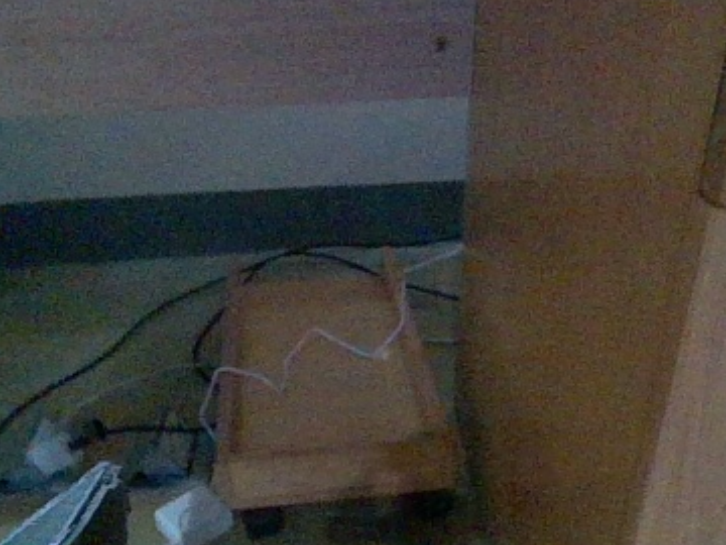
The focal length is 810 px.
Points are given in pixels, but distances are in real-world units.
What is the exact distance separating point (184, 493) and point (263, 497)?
0.675 ft

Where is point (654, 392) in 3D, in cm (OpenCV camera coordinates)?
(14.9, 6.2, 40.5)

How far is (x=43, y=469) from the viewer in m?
1.145

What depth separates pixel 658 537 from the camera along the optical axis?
43.6 centimetres

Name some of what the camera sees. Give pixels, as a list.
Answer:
- low wooden box [331,396]

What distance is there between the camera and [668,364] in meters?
0.386

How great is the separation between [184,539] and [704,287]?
80.0cm

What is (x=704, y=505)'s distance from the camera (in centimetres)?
42.5

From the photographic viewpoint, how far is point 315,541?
3.286 ft

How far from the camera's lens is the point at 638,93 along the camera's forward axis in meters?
0.388

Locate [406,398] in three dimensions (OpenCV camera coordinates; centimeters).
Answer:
(6.3, 18.2, 114.8)

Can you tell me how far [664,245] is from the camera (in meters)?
0.382

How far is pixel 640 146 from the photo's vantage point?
0.393m
